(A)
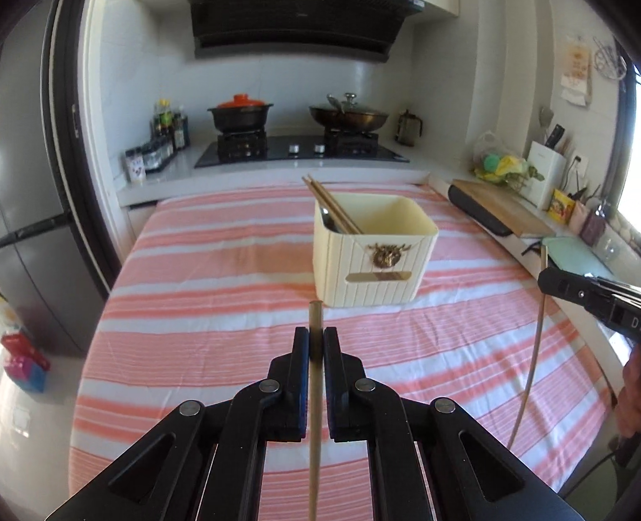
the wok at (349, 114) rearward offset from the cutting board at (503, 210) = 24 cm
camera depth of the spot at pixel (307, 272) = 43 cm
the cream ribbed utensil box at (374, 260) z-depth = 32 cm
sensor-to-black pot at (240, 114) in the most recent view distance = 77 cm
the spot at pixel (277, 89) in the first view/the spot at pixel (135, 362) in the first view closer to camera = the spot at pixel (135, 362) in the first view
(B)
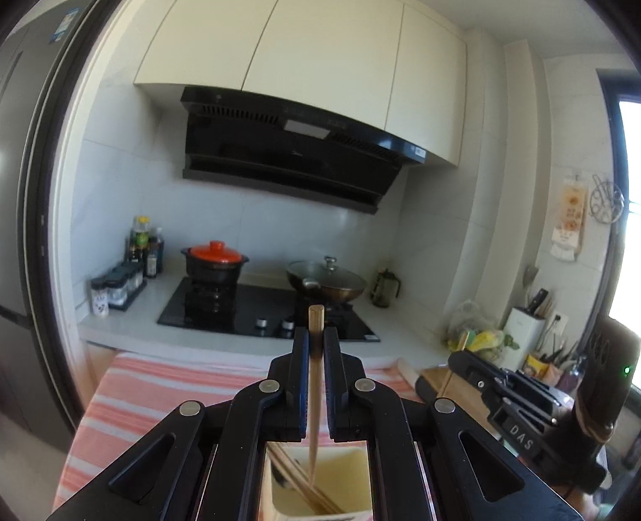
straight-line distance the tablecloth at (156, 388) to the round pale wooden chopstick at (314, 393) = 56 cm
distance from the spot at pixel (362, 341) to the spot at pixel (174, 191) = 99 cm
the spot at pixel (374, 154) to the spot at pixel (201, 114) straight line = 67 cm
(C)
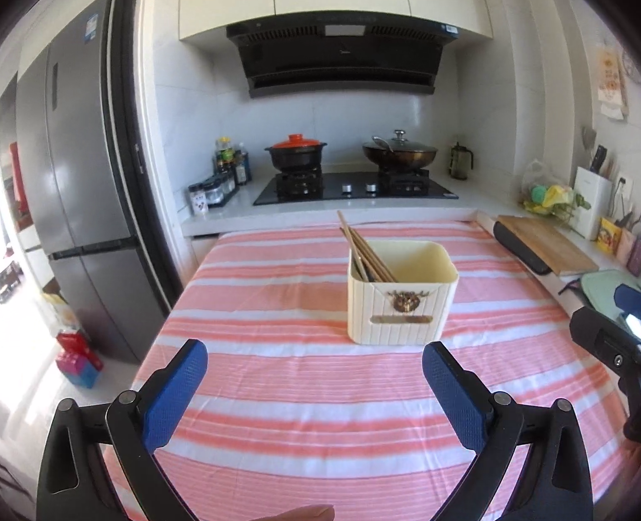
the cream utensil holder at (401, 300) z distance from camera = 34 cm
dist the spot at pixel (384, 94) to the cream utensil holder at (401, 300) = 116 cm
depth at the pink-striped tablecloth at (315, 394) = 32 cm
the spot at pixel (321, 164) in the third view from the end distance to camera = 74 cm
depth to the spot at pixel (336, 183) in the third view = 103 cm
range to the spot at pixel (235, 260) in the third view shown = 65 cm
